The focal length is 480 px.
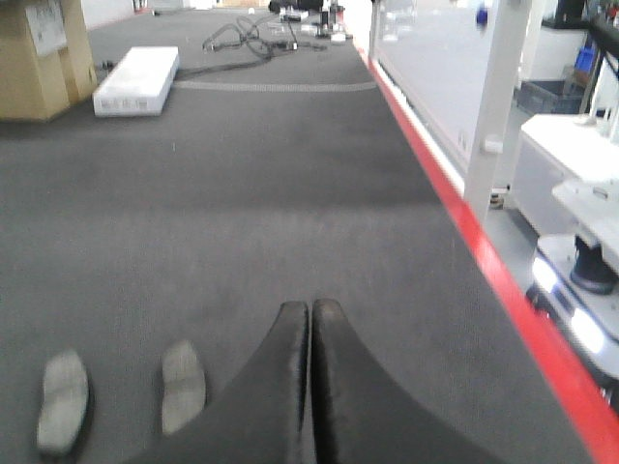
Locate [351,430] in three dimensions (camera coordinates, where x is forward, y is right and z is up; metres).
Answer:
(0.070, 0.006, -0.032)

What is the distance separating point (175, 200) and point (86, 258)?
16.8 cm

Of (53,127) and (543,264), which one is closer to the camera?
(53,127)

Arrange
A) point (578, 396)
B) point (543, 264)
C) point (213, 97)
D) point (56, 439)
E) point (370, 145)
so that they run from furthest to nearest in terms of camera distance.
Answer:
point (543, 264)
point (213, 97)
point (370, 145)
point (578, 396)
point (56, 439)

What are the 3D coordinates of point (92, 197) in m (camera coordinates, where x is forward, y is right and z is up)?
(0.707, -0.318, 0.026)

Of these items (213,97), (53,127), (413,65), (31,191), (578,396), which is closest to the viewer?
(578,396)

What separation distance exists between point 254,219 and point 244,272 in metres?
0.12

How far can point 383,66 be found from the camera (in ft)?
5.00

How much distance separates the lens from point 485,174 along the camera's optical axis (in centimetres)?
69.5

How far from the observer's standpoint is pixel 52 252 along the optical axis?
0.58 metres

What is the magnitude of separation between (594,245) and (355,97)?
0.70m

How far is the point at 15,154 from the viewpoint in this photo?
0.86 metres

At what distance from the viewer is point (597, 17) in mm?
1218

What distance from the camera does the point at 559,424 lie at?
0.37 meters

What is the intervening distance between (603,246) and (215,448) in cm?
131.3

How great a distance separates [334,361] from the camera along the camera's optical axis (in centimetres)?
9.3

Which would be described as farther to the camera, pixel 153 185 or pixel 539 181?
pixel 539 181

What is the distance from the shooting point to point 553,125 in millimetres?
2137

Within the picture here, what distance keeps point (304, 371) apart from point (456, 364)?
372 millimetres

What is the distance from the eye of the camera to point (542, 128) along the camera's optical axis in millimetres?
2115

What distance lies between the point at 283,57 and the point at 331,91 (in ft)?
1.52

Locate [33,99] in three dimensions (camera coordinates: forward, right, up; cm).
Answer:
(99.8, -57.0, 24.1)

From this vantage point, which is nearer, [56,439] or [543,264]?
[56,439]
